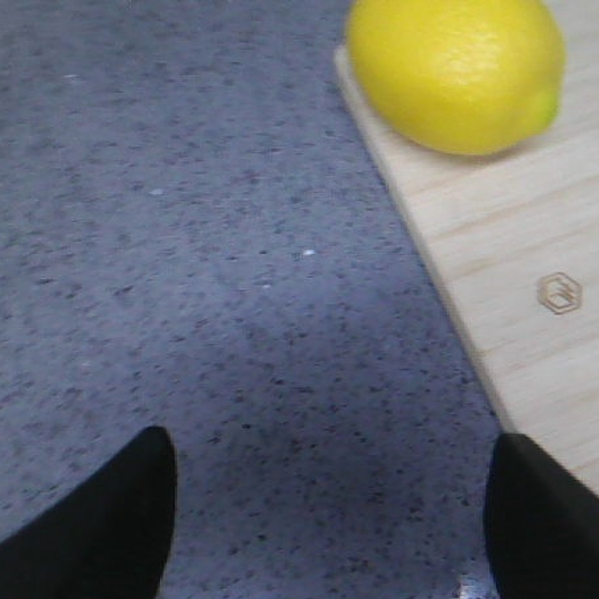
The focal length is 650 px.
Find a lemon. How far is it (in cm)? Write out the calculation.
Location: (460, 73)
Opposite edges: (356, 77), (561, 77)
Apparent span = 561 - 356 = 205 px
Physical span ≈ 7.5 cm
Depth = focal length * physical span / apparent span = 650 * 7.5 / 205 = 23.8 cm
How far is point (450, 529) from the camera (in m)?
0.25
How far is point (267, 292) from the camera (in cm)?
27.5
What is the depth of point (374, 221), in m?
0.29
